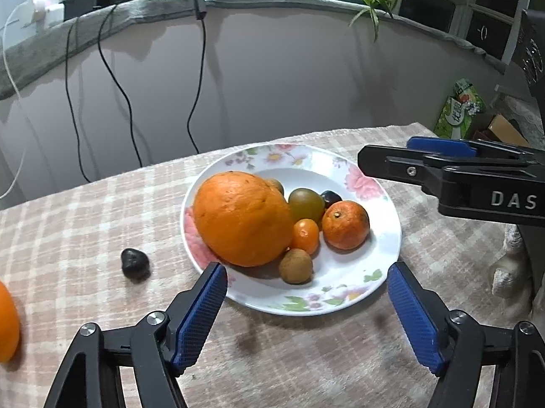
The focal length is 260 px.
Input: Hauling the small dark round fruit located at column 135, row 269 over to the kiwi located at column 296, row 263, which side of the small dark round fruit located at column 135, row 269 is the leading side, left or right?
Output: right
Input: Drawing a vertical line through the small dark round fruit located at column 135, row 269, how many of the kiwi and the small dark round fruit located at column 135, row 269 lie strictly to its right in the picture: none or one?
Output: one
